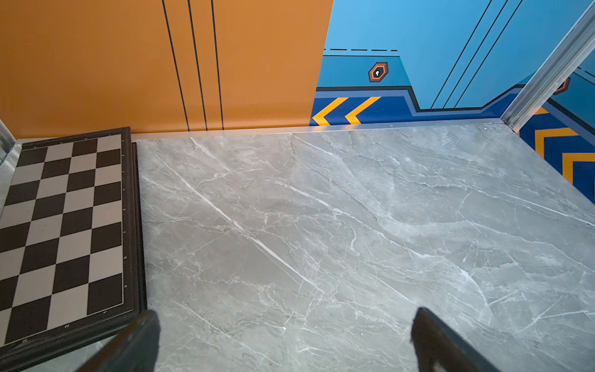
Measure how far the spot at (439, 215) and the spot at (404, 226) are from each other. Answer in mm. Around 80mm
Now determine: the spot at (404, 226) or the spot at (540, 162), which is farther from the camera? The spot at (540, 162)
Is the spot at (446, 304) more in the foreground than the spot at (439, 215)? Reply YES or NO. YES
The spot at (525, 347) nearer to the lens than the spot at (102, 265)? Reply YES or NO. NO
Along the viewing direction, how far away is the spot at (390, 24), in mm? Around 493mm
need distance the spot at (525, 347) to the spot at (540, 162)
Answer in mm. Around 444mm
